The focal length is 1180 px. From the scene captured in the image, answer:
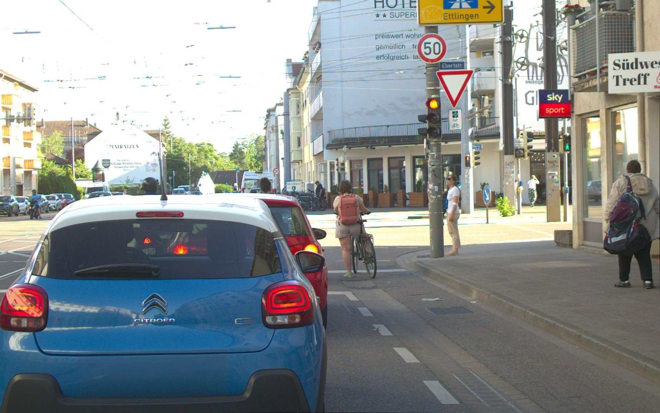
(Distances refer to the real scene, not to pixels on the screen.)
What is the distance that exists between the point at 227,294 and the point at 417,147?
2564 inches

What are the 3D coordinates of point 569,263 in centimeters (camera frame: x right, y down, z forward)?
(399, 100, 1946)

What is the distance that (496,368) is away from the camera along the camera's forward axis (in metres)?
9.96

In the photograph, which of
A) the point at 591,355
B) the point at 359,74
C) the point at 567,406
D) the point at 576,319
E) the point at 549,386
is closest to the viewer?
the point at 567,406

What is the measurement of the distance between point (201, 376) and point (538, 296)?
969 centimetres

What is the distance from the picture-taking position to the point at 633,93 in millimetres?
17743

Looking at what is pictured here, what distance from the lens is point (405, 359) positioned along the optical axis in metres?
10.6

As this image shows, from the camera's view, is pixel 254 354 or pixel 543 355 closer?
pixel 254 354

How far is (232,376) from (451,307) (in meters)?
9.79

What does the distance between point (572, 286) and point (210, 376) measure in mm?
10931

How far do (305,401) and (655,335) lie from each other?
19.3 ft

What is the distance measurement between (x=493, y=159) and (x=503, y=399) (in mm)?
59557

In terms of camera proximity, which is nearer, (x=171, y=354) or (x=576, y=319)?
(x=171, y=354)

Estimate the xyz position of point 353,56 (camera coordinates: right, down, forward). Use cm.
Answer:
(163, -909, 7385)

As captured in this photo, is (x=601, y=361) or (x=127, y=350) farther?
(x=601, y=361)

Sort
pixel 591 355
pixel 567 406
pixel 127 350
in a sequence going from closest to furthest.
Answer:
pixel 127 350
pixel 567 406
pixel 591 355

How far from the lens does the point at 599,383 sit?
29.7ft

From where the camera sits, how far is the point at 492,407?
845 cm

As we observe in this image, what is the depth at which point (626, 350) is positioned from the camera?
32.6 ft

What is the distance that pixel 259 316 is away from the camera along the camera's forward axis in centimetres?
568

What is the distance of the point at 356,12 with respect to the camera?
7379 cm

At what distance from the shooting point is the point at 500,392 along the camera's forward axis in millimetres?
9009

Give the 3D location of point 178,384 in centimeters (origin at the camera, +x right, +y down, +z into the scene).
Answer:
(-70, 85, 551)
